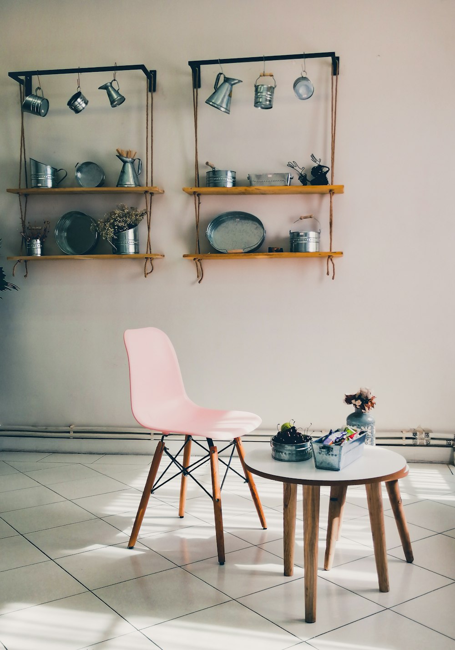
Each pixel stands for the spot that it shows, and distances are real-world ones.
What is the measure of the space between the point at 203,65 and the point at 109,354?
1991 mm

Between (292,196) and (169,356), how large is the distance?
1.41 m

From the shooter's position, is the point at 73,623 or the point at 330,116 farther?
the point at 330,116

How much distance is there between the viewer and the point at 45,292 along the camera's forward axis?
160 inches

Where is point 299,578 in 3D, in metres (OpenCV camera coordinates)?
(0.27, 0.96, 2.25)

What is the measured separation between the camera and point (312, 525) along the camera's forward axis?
1961mm

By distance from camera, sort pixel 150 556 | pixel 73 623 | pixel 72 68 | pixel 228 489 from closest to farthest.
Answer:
pixel 73 623
pixel 150 556
pixel 228 489
pixel 72 68

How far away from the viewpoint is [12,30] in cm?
401

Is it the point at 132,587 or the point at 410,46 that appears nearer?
the point at 132,587

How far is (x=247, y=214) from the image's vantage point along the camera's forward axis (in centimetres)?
379

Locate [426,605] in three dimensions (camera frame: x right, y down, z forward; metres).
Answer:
(0.68, 0.96, 2.03)

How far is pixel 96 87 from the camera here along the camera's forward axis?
13.0ft

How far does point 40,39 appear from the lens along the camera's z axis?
3.98m

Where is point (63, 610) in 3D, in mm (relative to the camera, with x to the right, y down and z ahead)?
(-562, 977, 2029)

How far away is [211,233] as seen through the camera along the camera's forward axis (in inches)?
151

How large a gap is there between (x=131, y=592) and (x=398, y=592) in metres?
0.96

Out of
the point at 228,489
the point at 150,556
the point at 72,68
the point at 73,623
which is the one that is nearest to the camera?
the point at 73,623

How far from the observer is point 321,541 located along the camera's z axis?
2564 mm

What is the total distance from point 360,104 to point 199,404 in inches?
85.3

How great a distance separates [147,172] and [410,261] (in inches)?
70.2

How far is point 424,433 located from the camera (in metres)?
3.72

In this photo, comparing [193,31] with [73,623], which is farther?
[193,31]

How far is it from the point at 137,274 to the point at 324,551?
2.21 metres
